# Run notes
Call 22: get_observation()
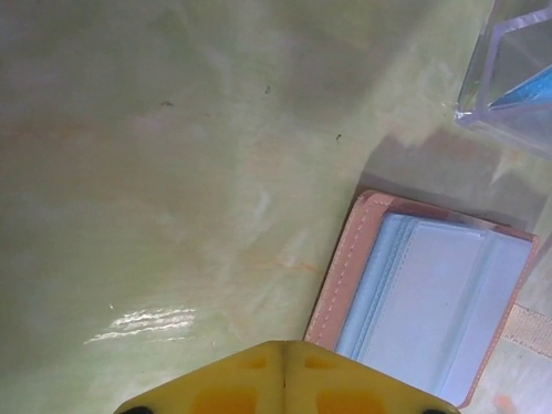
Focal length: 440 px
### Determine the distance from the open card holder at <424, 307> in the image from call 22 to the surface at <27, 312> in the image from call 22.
12.9 centimeters.

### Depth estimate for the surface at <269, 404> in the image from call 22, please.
6.6 centimeters.

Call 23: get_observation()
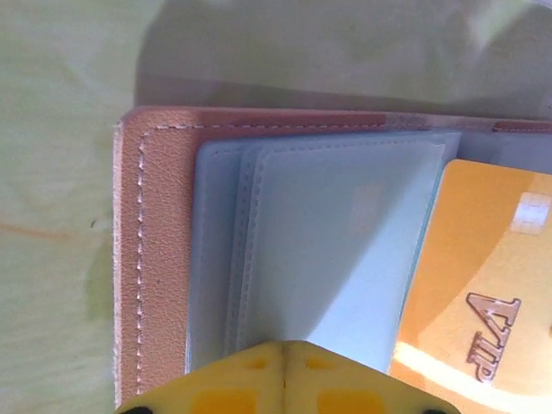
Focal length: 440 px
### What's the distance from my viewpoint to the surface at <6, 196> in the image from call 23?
6.4 centimeters.

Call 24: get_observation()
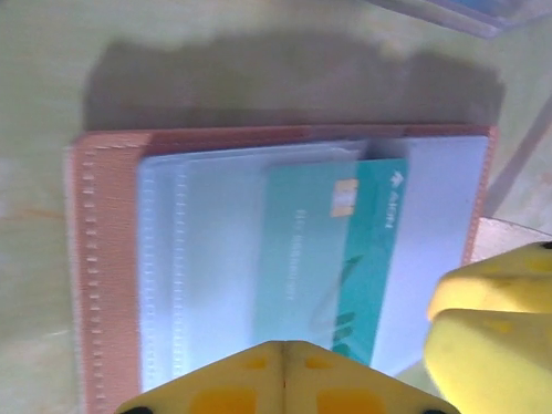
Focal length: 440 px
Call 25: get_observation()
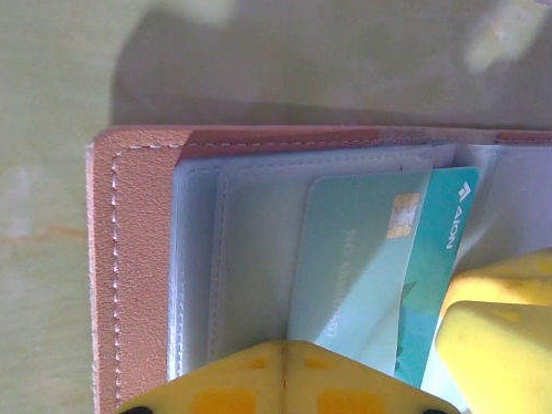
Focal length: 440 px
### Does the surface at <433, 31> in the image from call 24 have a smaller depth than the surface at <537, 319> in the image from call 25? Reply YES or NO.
NO.

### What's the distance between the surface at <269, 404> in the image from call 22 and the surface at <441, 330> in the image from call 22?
13.0 centimeters.

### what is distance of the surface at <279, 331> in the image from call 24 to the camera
12.4 centimeters.

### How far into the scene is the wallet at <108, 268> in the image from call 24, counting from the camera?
9.7 centimeters.

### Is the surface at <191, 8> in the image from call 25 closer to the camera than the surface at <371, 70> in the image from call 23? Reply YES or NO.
YES.

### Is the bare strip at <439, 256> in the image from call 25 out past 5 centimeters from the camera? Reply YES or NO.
YES.

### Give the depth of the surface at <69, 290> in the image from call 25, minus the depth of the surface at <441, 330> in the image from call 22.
-10.0 centimeters.

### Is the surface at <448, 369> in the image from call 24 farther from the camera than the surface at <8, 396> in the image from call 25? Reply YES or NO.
YES.

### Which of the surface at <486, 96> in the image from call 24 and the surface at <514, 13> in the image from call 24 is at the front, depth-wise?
The surface at <514, 13> in the image from call 24.

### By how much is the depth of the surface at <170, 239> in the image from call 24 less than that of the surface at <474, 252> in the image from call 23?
2.1 centimeters.

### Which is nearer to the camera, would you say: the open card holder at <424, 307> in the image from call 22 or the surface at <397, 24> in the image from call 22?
The surface at <397, 24> in the image from call 22.

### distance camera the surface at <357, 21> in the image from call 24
12.1 centimeters.

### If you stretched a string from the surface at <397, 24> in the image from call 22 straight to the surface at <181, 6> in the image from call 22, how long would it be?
6.5 centimeters.

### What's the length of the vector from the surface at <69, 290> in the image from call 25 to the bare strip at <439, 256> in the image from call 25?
8.7 centimeters.

